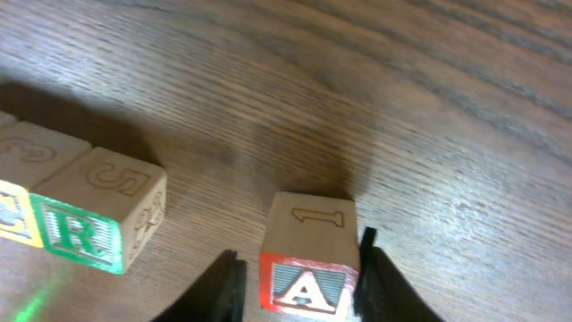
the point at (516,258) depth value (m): 0.11
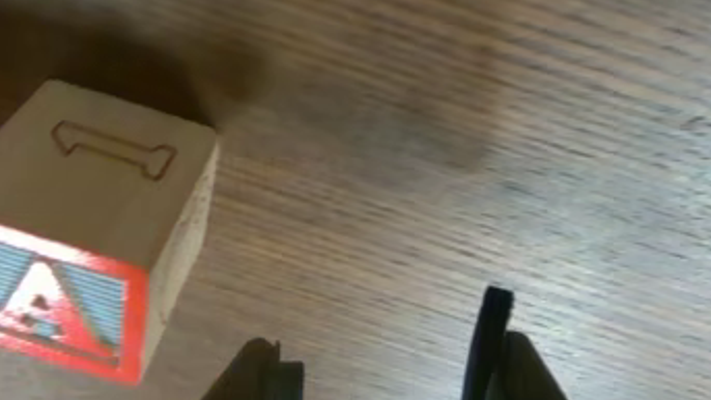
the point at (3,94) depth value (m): 0.11
